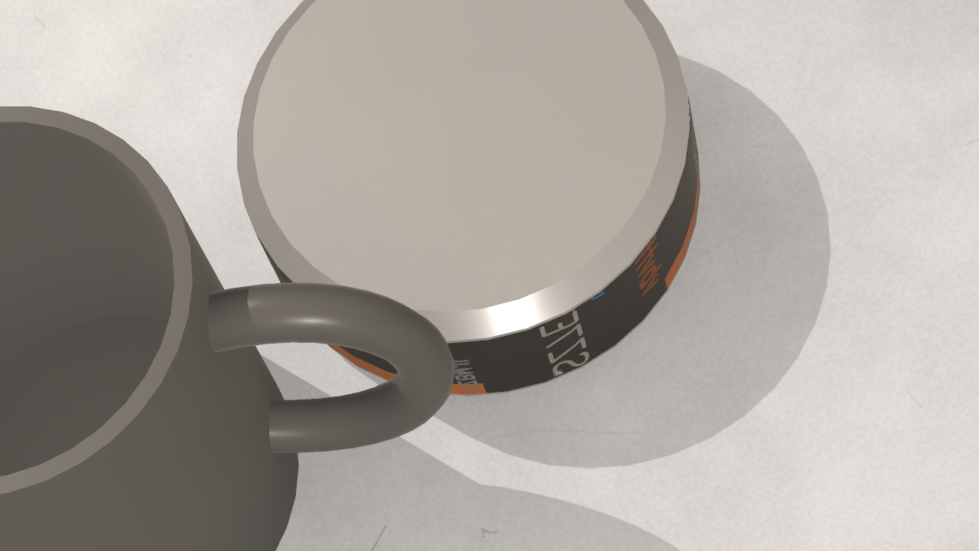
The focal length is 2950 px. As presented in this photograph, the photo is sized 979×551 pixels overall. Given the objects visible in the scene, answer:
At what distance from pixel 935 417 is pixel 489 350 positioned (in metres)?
0.084

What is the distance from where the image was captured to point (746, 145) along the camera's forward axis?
1.875 feet

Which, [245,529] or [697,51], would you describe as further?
[697,51]

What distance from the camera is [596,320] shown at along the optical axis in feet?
1.769

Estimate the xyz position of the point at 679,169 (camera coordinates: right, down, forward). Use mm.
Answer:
(35, -19, 537)

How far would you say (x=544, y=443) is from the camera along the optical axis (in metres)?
0.552

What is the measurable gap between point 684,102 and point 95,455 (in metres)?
0.136

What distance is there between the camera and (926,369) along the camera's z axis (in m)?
0.548

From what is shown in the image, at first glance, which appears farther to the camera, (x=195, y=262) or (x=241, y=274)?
(x=241, y=274)

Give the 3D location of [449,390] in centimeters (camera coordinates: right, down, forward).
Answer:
(-0.7, 2.0, 51.6)

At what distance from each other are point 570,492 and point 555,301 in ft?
0.134

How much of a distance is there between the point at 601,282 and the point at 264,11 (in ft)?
0.362

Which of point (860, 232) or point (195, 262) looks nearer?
point (195, 262)

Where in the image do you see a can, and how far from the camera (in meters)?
(477, 171), 0.538 meters

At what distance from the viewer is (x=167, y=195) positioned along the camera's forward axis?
48.5cm

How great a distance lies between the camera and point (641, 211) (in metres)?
0.531

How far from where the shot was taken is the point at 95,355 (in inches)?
22.37

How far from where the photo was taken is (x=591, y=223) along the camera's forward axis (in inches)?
20.89
